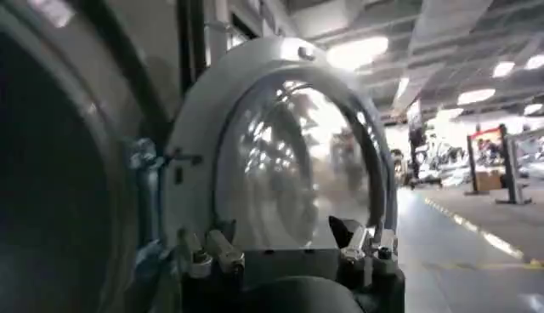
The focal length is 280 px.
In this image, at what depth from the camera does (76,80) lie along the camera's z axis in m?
0.293

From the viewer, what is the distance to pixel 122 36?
334mm

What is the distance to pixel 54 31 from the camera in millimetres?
275

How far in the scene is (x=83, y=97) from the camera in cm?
29.9

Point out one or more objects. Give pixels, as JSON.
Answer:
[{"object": "door", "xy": [289, 161]}]

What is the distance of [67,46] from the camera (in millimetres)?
285

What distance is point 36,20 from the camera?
26.2 centimetres

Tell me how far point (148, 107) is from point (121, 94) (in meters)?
0.039

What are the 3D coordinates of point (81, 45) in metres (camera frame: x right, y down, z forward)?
(-0.204, -0.122, 0.297)

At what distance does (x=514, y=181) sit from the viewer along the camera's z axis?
3.238 metres

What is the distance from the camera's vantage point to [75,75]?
0.292m

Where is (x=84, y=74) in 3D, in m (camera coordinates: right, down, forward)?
(-0.203, -0.092, 0.300)

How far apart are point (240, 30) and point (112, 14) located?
1.179 feet
